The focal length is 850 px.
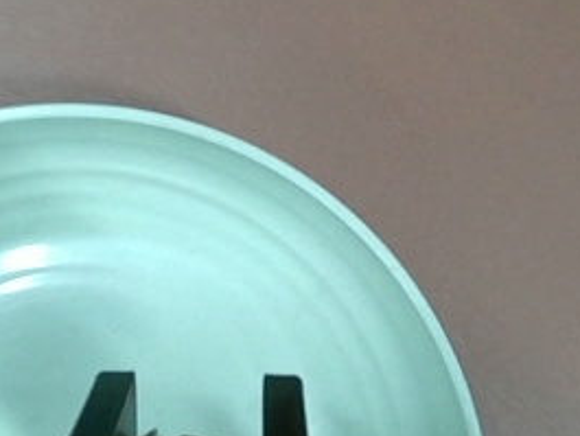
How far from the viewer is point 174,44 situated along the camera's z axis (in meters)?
0.226

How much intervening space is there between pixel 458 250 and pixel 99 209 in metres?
0.099

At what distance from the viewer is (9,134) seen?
19.7 centimetres

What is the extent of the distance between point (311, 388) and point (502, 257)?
6.6cm

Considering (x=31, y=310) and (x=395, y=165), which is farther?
(x=395, y=165)

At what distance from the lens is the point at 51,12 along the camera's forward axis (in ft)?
0.722

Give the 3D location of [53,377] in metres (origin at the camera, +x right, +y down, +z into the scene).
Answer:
(-0.060, 0.040, 0.216)

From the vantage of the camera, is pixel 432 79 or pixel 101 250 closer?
pixel 101 250

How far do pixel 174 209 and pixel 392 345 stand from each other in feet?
0.213

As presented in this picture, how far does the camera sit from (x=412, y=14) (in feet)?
0.789

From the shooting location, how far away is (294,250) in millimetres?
219

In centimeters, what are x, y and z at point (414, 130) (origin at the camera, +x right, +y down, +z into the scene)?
(3.5, -2.5, 24.0)

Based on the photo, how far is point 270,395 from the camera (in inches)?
6.10

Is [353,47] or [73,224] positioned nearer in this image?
[73,224]

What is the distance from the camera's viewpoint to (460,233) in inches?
9.50

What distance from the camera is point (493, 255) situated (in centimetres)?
24.3

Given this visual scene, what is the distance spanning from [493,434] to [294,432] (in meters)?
0.116

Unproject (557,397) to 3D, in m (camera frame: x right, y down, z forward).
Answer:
(0.074, 0.050, 0.246)

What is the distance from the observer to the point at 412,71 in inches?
9.44

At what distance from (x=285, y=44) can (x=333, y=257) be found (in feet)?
0.201
